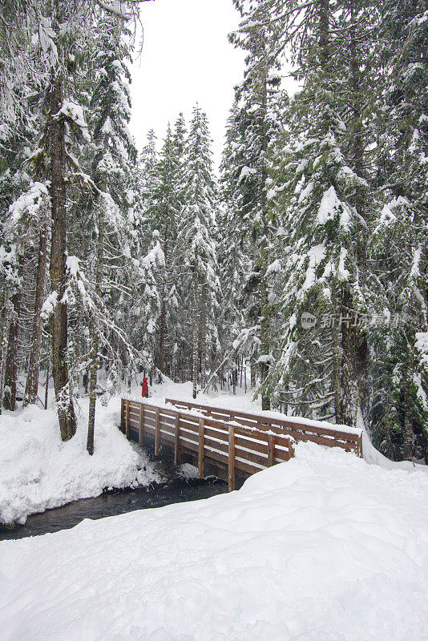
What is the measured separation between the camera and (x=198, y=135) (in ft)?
66.2

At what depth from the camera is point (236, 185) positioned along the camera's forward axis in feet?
47.9

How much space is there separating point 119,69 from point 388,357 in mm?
14240

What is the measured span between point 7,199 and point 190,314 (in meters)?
17.3

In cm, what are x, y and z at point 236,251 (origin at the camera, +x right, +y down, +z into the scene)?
(156, -474, 2259)

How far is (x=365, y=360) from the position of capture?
397 inches

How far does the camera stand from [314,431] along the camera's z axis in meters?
7.23

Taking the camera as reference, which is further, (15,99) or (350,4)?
(350,4)

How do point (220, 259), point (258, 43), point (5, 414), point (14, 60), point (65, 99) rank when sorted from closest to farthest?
point (14, 60), point (258, 43), point (65, 99), point (5, 414), point (220, 259)

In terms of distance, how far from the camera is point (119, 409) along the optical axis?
1739cm

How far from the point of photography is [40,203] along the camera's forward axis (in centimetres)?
1030

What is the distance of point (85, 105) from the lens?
49.3ft

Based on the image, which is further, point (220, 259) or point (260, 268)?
point (220, 259)

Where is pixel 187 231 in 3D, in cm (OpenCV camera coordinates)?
(-159, -541, 2019)

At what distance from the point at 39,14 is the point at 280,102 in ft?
25.1

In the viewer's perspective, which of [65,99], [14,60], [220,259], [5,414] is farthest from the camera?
[220,259]

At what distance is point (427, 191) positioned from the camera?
8.58m

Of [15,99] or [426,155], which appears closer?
[15,99]

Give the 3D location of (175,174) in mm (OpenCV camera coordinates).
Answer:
(-2912, -10957, 24750)

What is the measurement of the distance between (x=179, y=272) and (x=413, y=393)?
17.8 metres

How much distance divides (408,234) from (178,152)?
76.6 ft

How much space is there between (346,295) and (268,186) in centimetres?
446

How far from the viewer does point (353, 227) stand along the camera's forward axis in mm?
8414
